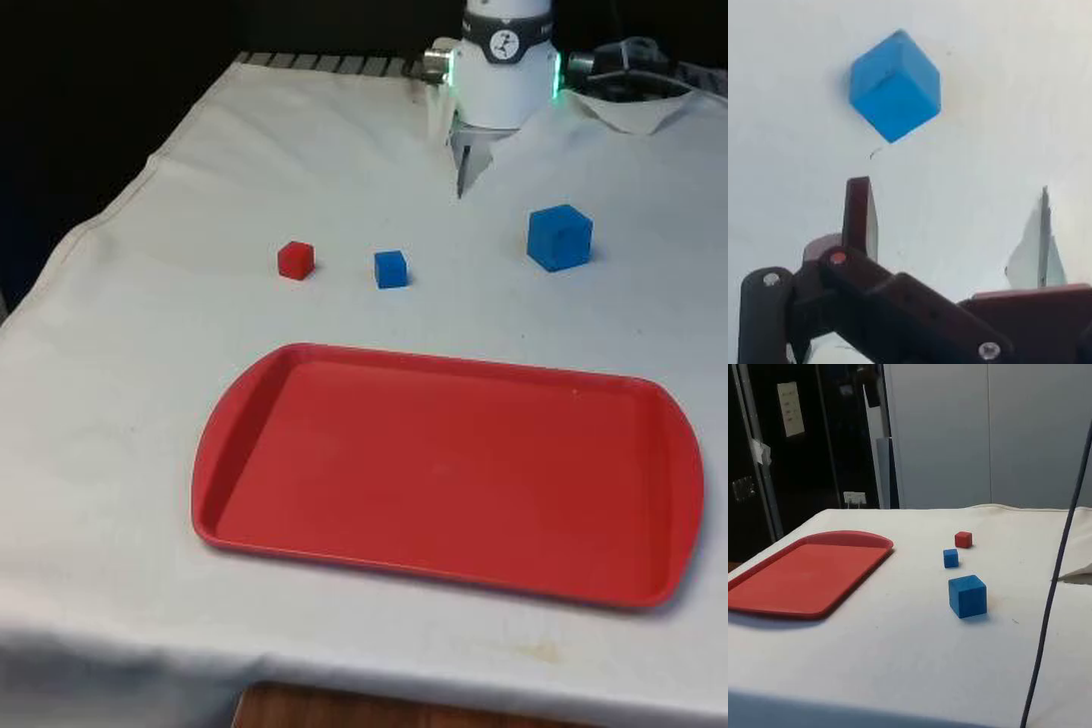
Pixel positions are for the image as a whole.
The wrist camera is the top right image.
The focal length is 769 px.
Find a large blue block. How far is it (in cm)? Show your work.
Position in the image: (895, 85)
Edge pixels: (869, 49), (920, 125)
Apparent size = √((920 − 869)² + (125 − 49)²) = 92 px
Real size ≈ 6.7 cm
Depth = focal length × real size ÷ apparent size = 769 × 6.7 ÷ 92 = 56.0 cm
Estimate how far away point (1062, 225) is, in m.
0.720
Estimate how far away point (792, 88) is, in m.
0.610
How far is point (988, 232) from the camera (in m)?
0.730
